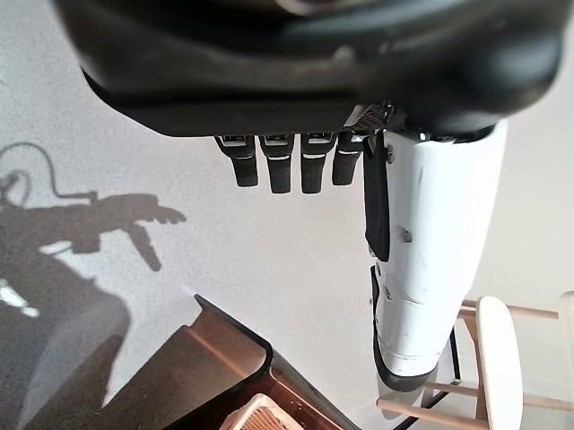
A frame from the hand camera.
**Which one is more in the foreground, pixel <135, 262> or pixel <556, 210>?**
pixel <135, 262>

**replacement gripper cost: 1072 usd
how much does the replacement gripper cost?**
1072 usd

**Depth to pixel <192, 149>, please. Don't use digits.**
sixty-six centimetres

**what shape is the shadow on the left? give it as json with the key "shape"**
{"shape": "robot arm with a hand"}

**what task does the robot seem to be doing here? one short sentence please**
the robot seems to be holding its hand over or near an open box, maybe about to reach for something.

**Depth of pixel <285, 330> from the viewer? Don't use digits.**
seventy-three centimetres

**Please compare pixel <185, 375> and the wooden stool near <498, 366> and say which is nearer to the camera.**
pixel <185, 375>

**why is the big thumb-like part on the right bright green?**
it's not green, it's white with black parts

